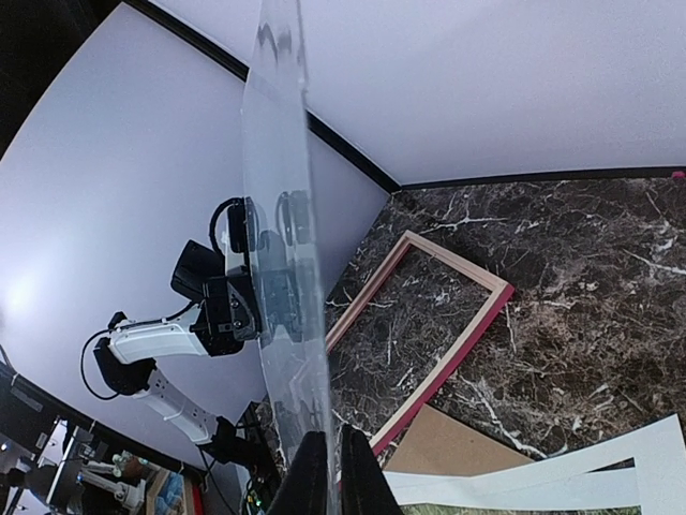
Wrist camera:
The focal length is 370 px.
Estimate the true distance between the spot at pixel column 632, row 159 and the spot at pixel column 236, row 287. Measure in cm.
Around 53.5 centimetres.

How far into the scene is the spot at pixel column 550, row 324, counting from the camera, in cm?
Around 38.9 centimetres.

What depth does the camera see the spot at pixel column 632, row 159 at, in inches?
Around 14.9 inches.

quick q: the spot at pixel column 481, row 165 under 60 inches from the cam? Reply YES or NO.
YES.

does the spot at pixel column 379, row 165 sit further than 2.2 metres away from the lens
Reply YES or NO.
NO.

